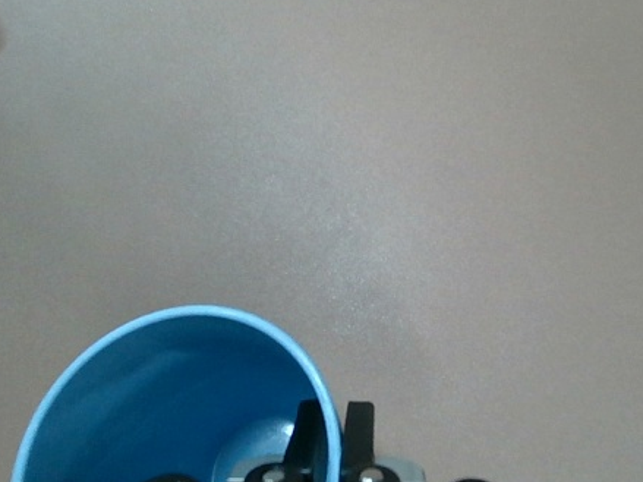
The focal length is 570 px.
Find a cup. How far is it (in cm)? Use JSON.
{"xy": [170, 437], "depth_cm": 19.0}
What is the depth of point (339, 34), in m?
0.289
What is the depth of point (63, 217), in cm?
27.3
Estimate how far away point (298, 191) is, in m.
0.265
